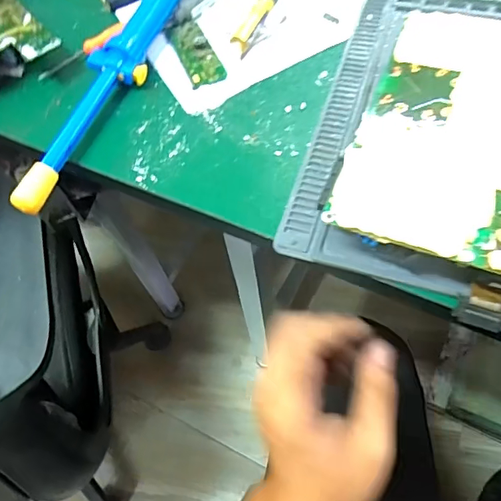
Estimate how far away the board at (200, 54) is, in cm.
40.2
